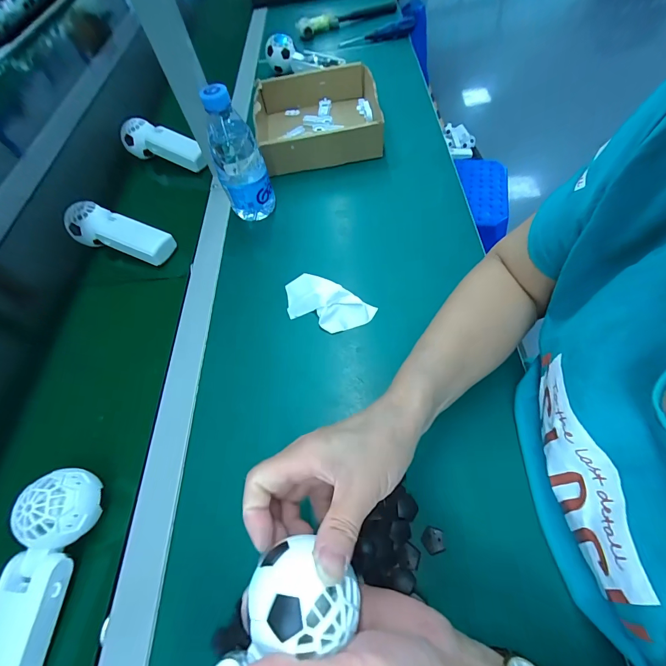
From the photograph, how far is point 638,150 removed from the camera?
0.549ft

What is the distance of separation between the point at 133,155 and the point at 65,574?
643 mm

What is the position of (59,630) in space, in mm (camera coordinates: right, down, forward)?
(-232, 252, 282)

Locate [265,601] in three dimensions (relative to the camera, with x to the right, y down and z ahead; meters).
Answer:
(-0.036, 0.141, 0.175)

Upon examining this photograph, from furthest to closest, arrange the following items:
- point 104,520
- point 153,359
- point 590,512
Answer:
point 153,359
point 104,520
point 590,512

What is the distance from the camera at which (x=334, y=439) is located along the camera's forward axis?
21.2 cm

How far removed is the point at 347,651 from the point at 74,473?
0.281 metres

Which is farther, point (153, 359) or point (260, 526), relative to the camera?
point (153, 359)

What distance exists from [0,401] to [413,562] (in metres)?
1.295

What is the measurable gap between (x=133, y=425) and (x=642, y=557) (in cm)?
44.4

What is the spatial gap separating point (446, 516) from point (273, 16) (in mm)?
1298

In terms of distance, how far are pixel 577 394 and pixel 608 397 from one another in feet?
0.060

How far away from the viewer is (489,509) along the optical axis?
288 mm

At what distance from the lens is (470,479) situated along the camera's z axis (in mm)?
300

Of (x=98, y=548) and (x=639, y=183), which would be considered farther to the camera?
(x=98, y=548)

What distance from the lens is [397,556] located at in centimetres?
27.3

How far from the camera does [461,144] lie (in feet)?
5.085

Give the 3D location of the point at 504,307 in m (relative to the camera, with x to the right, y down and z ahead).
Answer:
(0.155, -0.023, 0.302)

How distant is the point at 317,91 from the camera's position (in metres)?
0.622

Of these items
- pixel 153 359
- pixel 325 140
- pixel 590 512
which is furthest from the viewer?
pixel 325 140

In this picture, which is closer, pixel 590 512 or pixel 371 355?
pixel 590 512

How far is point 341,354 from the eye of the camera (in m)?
0.370

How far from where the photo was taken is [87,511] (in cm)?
29.3
